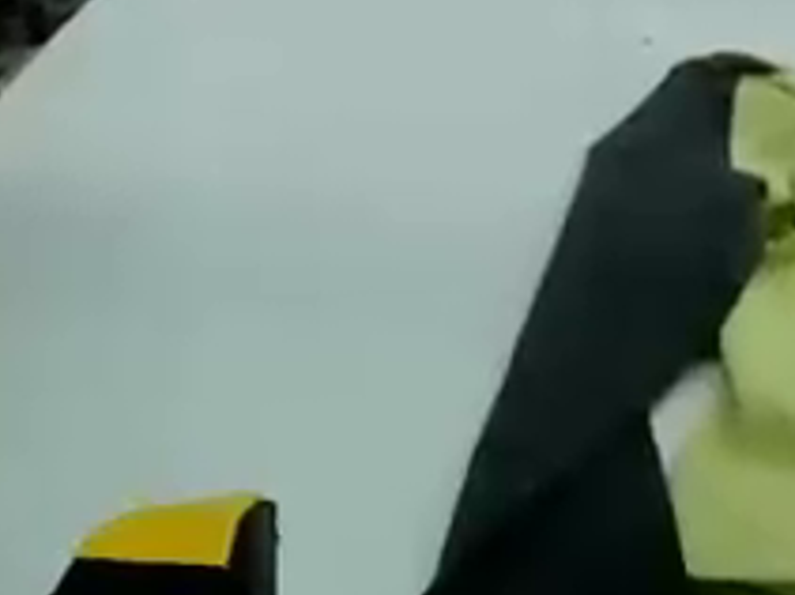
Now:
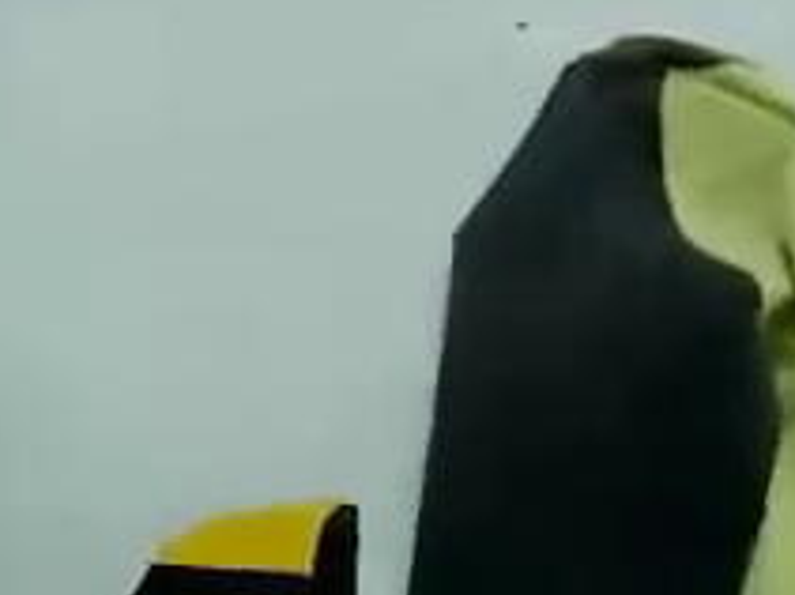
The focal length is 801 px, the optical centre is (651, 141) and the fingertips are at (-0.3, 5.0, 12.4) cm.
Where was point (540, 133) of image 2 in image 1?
[651, 103]
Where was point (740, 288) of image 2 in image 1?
[755, 187]
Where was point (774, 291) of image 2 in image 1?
[776, 194]
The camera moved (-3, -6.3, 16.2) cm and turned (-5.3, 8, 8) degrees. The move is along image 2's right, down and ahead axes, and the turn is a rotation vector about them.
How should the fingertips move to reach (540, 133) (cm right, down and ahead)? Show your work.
Match in image 1: (651, 103)
Lens distortion: small
With the camera's turn undone = (651, 103) rotated by (5.3, -8, -8) degrees = (528, 36)
Disparity in y = 36 - 133 = -97 px
Pixels from centre = 36 - 141 = -105 px
Depth = (focal length · move down - pixels from centre · move ahead) / disparity = (801 · (-6.3) - (-105) · 16.2) / (-97) = (-5046.3 - (-1701)) / (-97) = -3345.3 / (-97) = 34.5 cm
Right of the camera = (x - centre x) · depth / focal length = (540 - 651) · 34.5 / 801 = -4.8 cm
Down from the camera = (y - centre y) · depth / focal length = (133 - 141) · 34.5 / 801 = -0.3 cm
From the fingertips = (right, down, depth) - fingertips = (-4.8, -0.3, 34.5) - (-0.3, 5.0, 12.4) = (-4.5, -5.3, 22.1) cm
Would closing now pinch that exact spot? no
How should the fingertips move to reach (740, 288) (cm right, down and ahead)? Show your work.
Match in image 1: (755, 187)
Lens distortion: small
With the camera's turn undone = (755, 187) rotated by (5.3, -8, -8) degrees = (643, 106)
Disparity in y = 106 - 288 = -182 px
Pixels from centre = 106 - 141 = -35 px
Depth = (focal length · move down - pixels from centre · move ahead) / disparity = (801 · (-6.3) - (-35) · 16.2) / (-182) = (-5046.3 - (-567)) / (-182) = -4479.3 / (-182) = 24.6 cm
Right of the camera = (x - centre x) · depth / focal length = (740 - 651) · 24.6 / 801 = 2.7 cm
Down from the camera = (y - centre y) · depth / focal length = (288 - 141) · 24.6 / 801 = 4.5 cm
From the fingertips = (right, down, depth) - fingertips = (2.7, 4.5, 24.6) - (-0.3, 5.0, 12.4) = (3.0, -0.5, 12.2) cm
Would closing now pinch that exact spot? no
